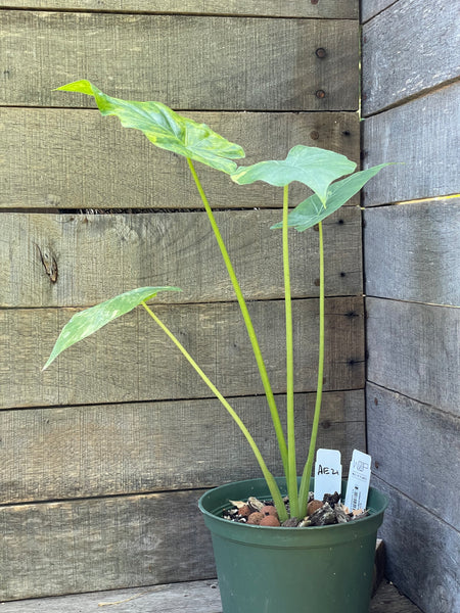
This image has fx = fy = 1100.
The actual length of the plant stem seen at (288, 369) is close to 281 mm.
Width-wise, the plant label tag seen at (358, 481) comes in at 19 mm.
By my estimate, the potted plant is 906 mm from the camera.
The plant label tag seen at (358, 481) sits 999 mm from the camera.
